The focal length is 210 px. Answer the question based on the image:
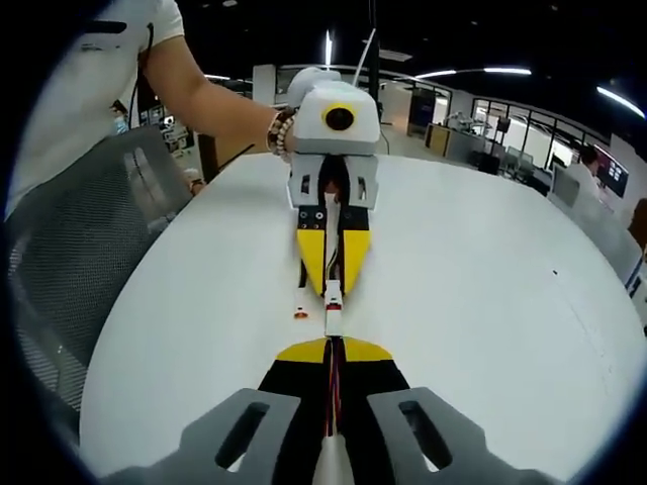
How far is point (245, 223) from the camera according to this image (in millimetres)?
251

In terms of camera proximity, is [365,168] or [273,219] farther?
[273,219]

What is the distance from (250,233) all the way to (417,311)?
19.3 centimetres

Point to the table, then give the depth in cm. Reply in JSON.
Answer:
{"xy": [485, 303], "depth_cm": 16.1}

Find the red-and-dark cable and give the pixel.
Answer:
(332, 399)

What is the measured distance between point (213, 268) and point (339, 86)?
20.4 centimetres

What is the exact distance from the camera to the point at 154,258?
0.624 feet

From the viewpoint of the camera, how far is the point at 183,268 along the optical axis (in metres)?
0.183

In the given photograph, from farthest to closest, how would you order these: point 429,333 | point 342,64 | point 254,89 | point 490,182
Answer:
1. point 254,89
2. point 342,64
3. point 490,182
4. point 429,333

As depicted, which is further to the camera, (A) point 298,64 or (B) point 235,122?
(A) point 298,64

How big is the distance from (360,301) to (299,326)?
5.3 cm

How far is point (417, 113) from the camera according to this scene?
14.872 ft

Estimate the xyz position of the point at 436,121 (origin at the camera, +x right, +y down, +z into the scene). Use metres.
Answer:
(2.920, -3.452, 4.693)

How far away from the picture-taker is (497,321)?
0.143 meters

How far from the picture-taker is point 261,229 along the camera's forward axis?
0.241m

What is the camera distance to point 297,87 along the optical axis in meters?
0.154

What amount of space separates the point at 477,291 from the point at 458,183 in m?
0.367

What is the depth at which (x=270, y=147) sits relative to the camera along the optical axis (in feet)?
0.805

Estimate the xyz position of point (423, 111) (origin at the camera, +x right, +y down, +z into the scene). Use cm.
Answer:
(243.1, -355.5, 446.6)
